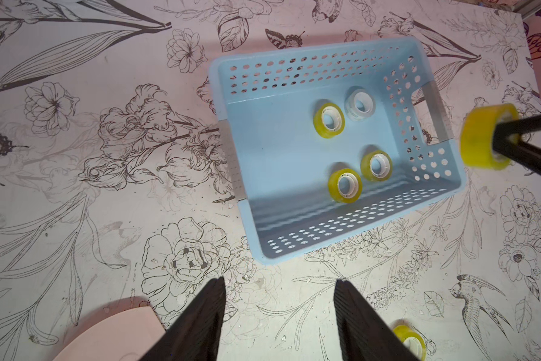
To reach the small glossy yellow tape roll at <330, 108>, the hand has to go right.
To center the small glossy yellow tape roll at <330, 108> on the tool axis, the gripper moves 0.075 metres to the right and 0.033 metres up.
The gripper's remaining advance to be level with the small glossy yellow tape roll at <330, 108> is 0.260 metres.
